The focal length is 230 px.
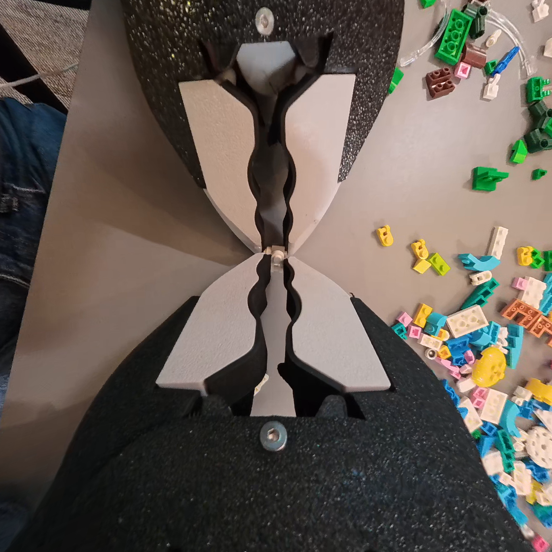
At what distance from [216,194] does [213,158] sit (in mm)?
17

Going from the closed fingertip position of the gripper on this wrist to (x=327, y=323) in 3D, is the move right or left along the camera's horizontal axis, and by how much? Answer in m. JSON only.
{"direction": "right", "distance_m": 0.018}

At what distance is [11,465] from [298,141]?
9.89 inches

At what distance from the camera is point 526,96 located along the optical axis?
174mm

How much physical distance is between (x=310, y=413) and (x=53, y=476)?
169 millimetres

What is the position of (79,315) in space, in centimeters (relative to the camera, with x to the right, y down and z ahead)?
(-12.4, 2.5, 14.6)

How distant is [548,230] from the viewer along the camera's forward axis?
0.18 metres

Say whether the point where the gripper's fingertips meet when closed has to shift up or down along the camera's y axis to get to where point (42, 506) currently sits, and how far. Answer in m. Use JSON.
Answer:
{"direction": "down", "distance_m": 0.054}

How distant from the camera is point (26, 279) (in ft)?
0.69

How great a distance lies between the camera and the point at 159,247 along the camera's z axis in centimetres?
15.0

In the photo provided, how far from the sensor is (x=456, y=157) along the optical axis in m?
0.17

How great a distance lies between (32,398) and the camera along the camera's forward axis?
0.472 feet

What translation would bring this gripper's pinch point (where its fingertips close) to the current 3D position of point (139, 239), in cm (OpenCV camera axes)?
(-8.8, -1.3, 0.5)

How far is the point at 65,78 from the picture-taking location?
0.78 m

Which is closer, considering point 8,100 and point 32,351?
point 32,351

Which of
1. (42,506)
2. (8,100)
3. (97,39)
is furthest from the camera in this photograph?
(8,100)

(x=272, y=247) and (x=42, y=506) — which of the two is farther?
(x=272, y=247)

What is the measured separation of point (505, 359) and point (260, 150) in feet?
0.76

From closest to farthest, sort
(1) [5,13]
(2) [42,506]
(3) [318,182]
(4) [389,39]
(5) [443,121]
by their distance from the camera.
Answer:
(2) [42,506] → (4) [389,39] → (3) [318,182] → (5) [443,121] → (1) [5,13]

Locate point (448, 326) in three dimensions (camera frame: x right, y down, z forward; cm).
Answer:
(12.8, 3.7, 17.2)

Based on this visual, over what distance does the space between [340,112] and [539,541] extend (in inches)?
13.58

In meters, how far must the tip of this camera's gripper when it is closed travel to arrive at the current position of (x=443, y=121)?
0.16

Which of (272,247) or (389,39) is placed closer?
(389,39)

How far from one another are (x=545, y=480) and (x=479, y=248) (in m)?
0.19

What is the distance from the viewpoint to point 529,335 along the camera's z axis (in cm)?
18.3

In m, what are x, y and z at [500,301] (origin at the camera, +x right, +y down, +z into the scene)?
(0.174, 0.020, 0.180)

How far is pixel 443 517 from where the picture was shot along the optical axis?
0.129 feet
